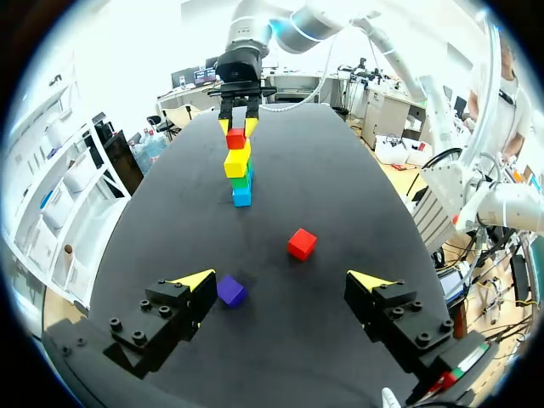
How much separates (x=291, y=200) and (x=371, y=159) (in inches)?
11.19

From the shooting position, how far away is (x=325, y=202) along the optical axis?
33.8 cm

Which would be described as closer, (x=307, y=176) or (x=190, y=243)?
(x=190, y=243)

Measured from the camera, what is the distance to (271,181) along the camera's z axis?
384 millimetres

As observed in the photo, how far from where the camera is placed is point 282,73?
2.022m

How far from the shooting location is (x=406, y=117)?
5.134 feet

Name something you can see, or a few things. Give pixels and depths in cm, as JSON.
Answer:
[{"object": "purple cube", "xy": [231, 291], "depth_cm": 20.3}]

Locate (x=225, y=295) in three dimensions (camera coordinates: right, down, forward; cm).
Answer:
(-6.9, 11.0, 19.9)

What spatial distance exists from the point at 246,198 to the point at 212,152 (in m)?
0.258

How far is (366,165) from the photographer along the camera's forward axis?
1.396 feet

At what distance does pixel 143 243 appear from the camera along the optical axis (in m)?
0.277

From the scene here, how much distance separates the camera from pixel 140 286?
0.219 meters

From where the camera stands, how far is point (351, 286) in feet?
0.310

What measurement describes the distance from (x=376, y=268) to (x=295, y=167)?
0.939ft

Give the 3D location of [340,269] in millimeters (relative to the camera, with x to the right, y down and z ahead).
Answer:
(90, 92, 247)

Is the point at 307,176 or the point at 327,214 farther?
the point at 307,176

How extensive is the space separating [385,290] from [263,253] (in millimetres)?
220

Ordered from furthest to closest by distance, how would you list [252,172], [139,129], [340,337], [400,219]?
[139,129] → [252,172] → [400,219] → [340,337]
